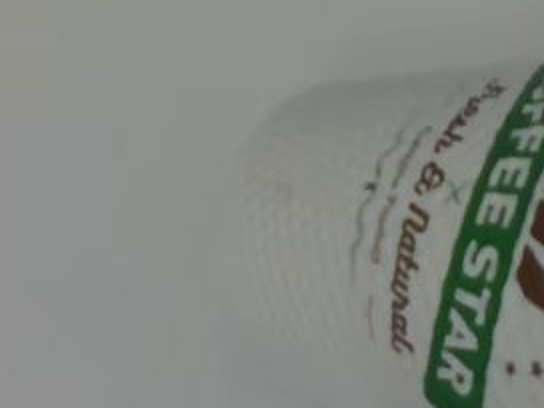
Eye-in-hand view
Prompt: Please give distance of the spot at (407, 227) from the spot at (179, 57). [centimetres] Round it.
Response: I get 14 cm.

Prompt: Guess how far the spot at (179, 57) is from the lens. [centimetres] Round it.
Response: Approximately 30 cm.

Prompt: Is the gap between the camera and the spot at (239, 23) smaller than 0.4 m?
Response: yes

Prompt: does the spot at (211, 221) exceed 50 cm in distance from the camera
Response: no

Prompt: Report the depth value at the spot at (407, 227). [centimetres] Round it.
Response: The depth is 18 cm.

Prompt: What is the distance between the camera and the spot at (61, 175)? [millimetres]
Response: Approximately 323 mm.

